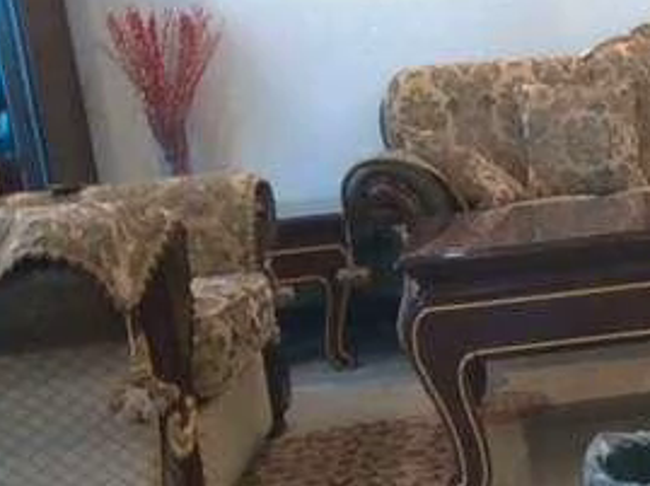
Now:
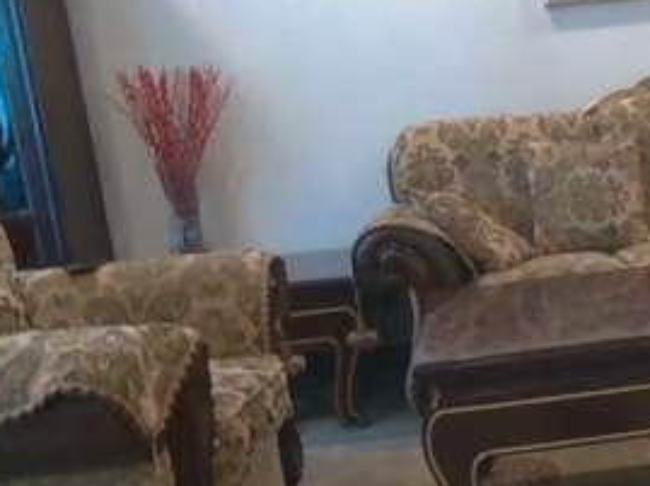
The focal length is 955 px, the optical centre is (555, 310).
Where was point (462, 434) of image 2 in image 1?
[446, 334]
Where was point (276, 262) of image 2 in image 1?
[263, 186]
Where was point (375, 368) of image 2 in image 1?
[369, 319]
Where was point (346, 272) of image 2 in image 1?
[337, 208]
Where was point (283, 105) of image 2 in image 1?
[275, 51]
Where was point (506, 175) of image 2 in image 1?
[499, 119]
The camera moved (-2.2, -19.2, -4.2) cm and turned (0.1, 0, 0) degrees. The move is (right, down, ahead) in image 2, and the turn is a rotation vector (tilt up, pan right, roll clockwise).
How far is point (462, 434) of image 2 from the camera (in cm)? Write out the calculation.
Match in image 1: (446, 334)
Lens distortion: small
Corrected for the turn = (446, 334) rotated by (-0.1, 0, 0) degrees = (446, 336)
Shift in y = 336 - 434 = -98 px
Pixels from centre = 336 - 310 = 26 px
Depth = (focal length * move down - pixels from centre * move ahead) / shift = (955 * (-19.2) - 26 * (-4.2)) / (-98) = (-18336 - (-109.2)) / (-98) = -18226.8 / (-98) = 186.0 cm
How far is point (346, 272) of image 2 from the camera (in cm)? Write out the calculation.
Match in image 1: (337, 208)
Lens distortion: small
Corrected for the turn = (337, 208) rotated by (-0.1, 0, 0) degrees = (337, 210)
Shift in y = 210 - 272 = -62 px
Pixels from centre = 210 - 310 = -100 px
Depth = (focal length * move down - pixels from centre * move ahead) / shift = (955 * (-19.2) - (-100) * (-4.2)) / (-62) = (-18336 - 420) / (-62) = -18756 / (-62) = 302.5 cm
